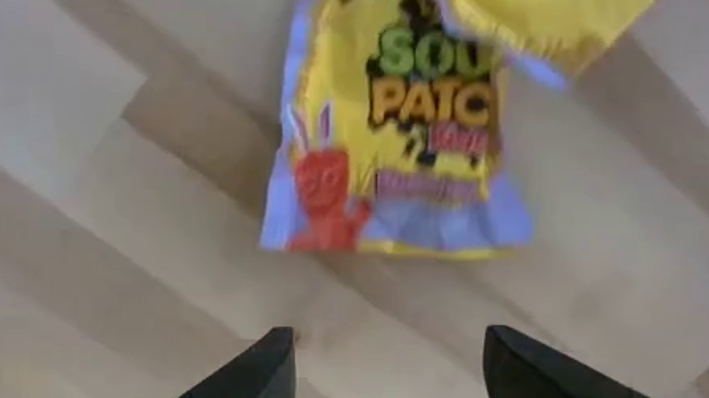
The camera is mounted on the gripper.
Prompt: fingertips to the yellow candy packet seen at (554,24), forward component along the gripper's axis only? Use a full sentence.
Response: In the pointing direction, the distance still to close between the jaws and the yellow candy packet seen at (554,24) is 0.029 m.

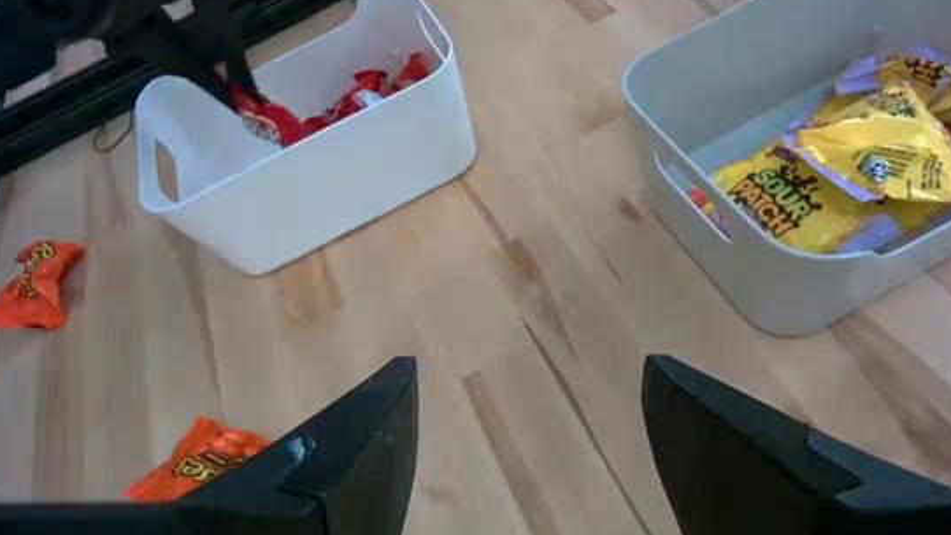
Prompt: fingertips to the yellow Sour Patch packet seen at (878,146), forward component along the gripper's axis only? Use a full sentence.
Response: In the pointing direction, the distance still to close between the jaws and the yellow Sour Patch packet seen at (878,146) is 0.157 m.

